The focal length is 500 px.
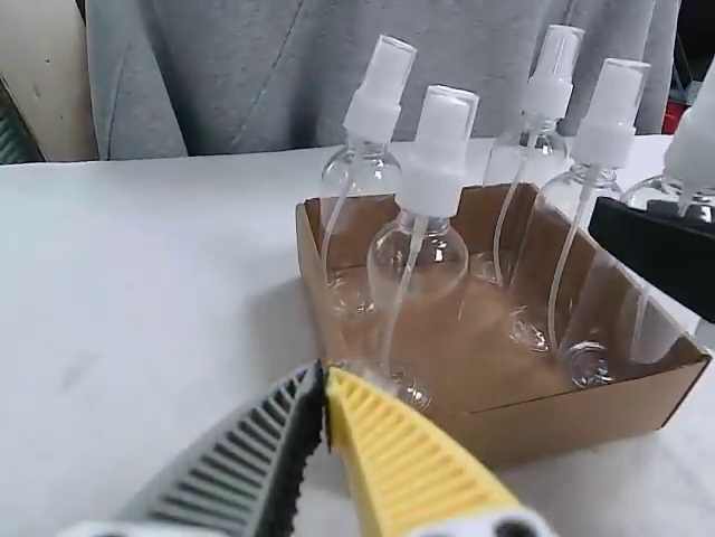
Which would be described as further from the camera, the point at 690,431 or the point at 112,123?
the point at 112,123

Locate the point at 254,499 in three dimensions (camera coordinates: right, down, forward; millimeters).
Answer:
(-17, 37, 83)

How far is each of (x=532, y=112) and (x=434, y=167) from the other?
0.387ft

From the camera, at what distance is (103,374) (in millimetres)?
322

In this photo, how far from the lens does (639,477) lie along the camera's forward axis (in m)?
0.26

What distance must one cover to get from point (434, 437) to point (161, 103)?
520 millimetres

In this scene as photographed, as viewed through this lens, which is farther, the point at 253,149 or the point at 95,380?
the point at 253,149

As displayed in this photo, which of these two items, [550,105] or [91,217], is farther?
[91,217]

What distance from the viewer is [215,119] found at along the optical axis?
1.827 ft

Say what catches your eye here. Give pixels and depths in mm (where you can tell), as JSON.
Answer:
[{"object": "cardboard box", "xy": [581, 414], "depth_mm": 251}, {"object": "standing bottles", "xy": [419, 241]}]

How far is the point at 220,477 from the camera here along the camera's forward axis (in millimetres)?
88

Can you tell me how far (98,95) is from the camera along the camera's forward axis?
0.51m

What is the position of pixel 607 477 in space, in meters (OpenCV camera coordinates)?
(0.127, 0.106, 0.260)

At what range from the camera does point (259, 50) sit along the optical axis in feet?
1.62

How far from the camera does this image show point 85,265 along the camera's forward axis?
40.6cm

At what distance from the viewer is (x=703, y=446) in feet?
0.89

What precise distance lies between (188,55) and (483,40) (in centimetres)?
29.3

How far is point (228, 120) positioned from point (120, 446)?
37.9cm
